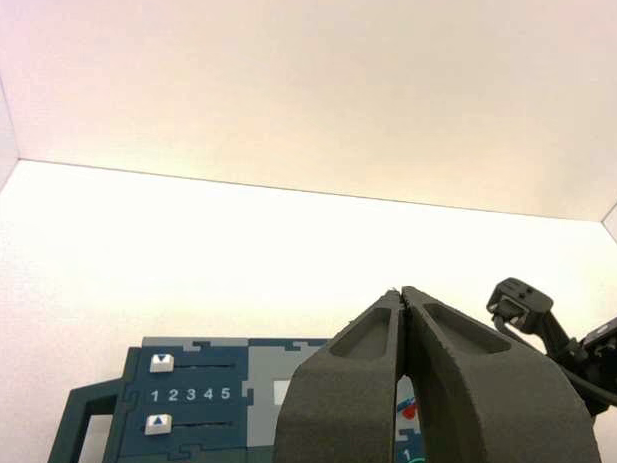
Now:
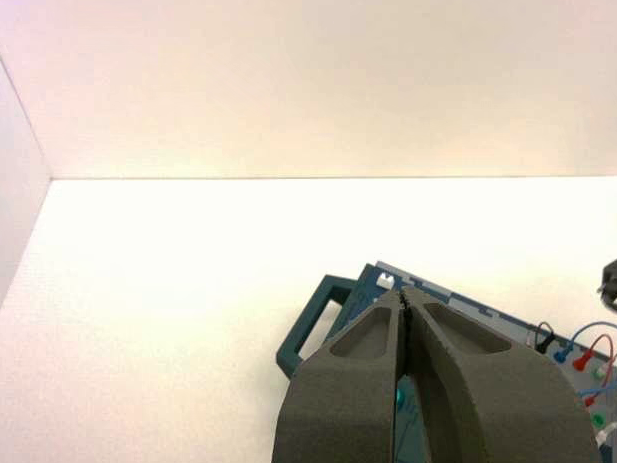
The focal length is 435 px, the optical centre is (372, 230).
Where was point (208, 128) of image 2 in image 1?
[191, 128]
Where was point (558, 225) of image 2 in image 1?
[522, 261]
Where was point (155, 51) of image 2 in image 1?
[148, 46]
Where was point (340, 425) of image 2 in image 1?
on the gripper
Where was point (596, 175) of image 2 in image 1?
[560, 218]
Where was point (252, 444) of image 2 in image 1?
hidden
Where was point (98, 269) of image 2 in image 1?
[57, 256]
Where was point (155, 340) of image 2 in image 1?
[109, 334]
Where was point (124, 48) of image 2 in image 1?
[117, 39]
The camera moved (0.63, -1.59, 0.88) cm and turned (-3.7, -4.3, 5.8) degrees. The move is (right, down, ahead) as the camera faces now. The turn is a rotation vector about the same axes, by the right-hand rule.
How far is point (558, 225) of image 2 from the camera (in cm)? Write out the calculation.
In image 1: (522, 261)
Lens distortion: small
Corrected for the turn = (522, 261) rotated by (3.7, 4.3, -5.8) degrees = (560, 216)
Shift in y = 216 - 225 = -9 px, too small to triangulate
Depth by eye ≈ 78.0 cm
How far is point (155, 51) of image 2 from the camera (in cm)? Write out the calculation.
In image 1: (148, 46)
Lens distortion: small
Corrected for the turn = (148, 46) rotated by (3.7, 4.3, -5.8) degrees = (164, 42)
Shift in x = 164 - 155 = 9 px, too small to triangulate
Depth by eye ≈ 56.2 cm
